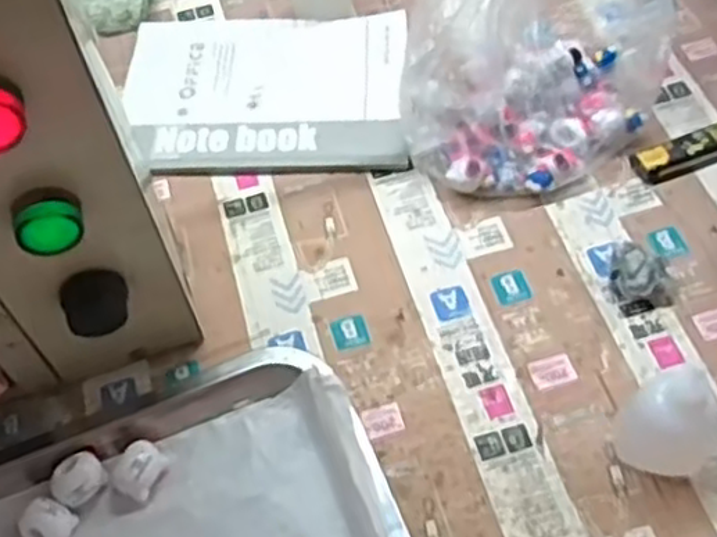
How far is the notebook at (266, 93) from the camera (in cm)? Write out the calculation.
Endpoints: (122, 99), (400, 91)
Real size ≈ 19.3 cm
Size in the image = √((400 − 122)² + (99 − 91)²) = 278 px
Focal length ≈ 860 px
Depth = focal length × real size / size in the image = 860 × 19.3 / 278 = 59.7 cm
